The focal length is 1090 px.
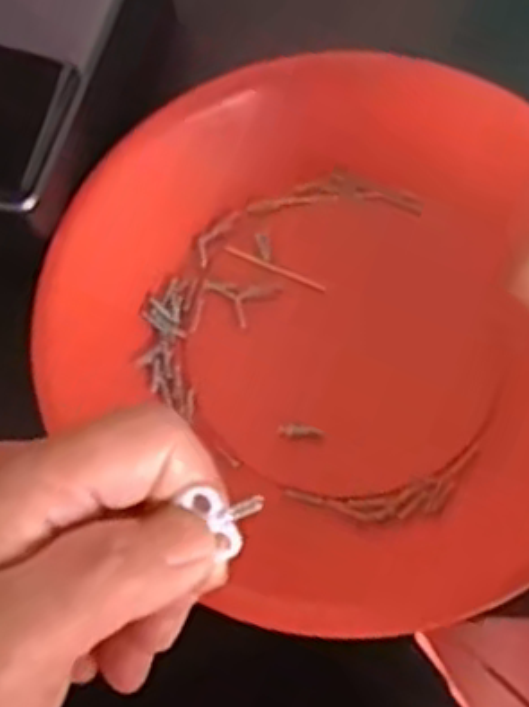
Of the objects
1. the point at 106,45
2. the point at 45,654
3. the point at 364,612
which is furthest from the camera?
the point at 106,45

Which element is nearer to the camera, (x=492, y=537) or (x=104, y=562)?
(x=104, y=562)

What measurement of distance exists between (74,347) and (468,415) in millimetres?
131

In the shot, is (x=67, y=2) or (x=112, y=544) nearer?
(x=112, y=544)

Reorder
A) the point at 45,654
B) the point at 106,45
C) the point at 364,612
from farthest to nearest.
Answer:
the point at 106,45 > the point at 364,612 > the point at 45,654

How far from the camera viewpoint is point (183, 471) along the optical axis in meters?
0.254

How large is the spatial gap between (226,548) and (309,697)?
28.3cm

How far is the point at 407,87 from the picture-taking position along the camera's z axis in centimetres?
38.8

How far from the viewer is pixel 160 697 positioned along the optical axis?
1.628ft

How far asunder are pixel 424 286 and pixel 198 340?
0.081 m

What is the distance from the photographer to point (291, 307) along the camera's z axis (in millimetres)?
375

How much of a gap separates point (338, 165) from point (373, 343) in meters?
0.071

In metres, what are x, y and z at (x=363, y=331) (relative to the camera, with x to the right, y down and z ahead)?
(0.034, -0.008, 0.373)

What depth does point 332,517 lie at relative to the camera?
0.343m

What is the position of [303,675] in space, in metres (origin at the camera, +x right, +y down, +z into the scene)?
(0.019, 0.151, 0.515)

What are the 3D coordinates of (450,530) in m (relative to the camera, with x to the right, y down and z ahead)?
(0.058, 0.055, 0.338)

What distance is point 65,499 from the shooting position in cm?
24.1

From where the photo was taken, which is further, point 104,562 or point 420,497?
point 420,497

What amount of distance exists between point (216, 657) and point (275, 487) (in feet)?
0.598

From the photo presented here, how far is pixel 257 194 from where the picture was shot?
15.54 inches

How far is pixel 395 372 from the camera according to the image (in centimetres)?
36.8

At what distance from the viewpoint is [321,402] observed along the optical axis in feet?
1.196

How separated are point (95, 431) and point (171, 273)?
139 mm
